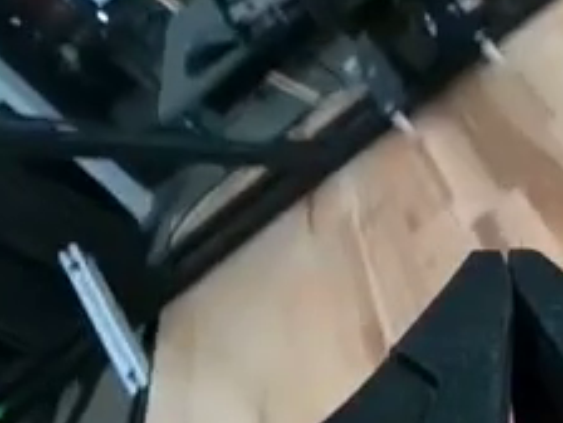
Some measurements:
**Question:** Is the spot at (x=335, y=129) farther from the camera than the spot at (x=3, y=8)? Write 1 for yes and 0 for no.
**Answer:** 0

**Question:** Is the spot at (x=59, y=255) farther from the camera than the spot at (x=139, y=64)? Write 1 for yes and 0 for no.
**Answer:** 0

**Question:** Is the spot at (x=106, y=59) farther from the camera than the spot at (x=307, y=358)? Write 1 for yes and 0 for no.
**Answer:** 1

